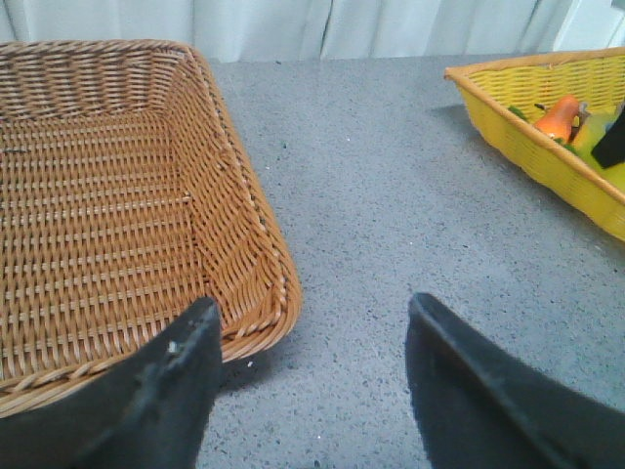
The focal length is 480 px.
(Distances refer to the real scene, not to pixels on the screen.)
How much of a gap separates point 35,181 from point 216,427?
0.23 m

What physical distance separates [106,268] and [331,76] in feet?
1.26

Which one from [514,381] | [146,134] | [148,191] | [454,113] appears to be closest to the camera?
[514,381]

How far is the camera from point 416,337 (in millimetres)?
106

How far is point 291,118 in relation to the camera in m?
0.51

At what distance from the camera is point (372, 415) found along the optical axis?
279 mm

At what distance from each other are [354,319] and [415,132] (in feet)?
0.89

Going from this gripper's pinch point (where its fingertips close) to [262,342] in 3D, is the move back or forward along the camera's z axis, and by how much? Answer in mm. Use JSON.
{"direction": "forward", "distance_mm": 113}

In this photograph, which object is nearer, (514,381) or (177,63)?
(514,381)

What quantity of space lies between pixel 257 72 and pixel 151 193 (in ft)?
0.87

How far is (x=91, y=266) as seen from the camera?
0.31 m

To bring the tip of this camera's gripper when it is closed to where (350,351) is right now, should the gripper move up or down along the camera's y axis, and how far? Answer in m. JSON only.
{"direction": "down", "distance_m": 0.054}

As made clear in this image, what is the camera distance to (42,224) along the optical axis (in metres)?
0.33

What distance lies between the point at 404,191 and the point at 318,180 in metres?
0.08

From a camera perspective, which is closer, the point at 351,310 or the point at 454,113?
the point at 351,310

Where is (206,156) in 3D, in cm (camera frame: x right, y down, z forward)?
(-8.0, -4.4, 36.1)

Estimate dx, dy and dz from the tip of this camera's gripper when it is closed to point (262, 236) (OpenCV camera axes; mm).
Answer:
(-30, -20, 164)

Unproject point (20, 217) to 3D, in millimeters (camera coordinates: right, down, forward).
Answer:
(-202, 2, 336)

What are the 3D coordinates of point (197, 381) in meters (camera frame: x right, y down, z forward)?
(-0.022, 0.032, 0.092)

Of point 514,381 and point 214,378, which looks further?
point 214,378

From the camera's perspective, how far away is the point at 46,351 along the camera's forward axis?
26.5 cm

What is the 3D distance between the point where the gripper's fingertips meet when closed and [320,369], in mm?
189

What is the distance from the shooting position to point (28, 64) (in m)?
0.41

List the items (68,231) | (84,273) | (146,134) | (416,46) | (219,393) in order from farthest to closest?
(416,46)
(146,134)
(68,231)
(84,273)
(219,393)

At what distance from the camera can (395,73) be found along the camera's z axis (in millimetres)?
631

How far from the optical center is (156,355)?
0.262ft

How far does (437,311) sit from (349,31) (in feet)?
1.89
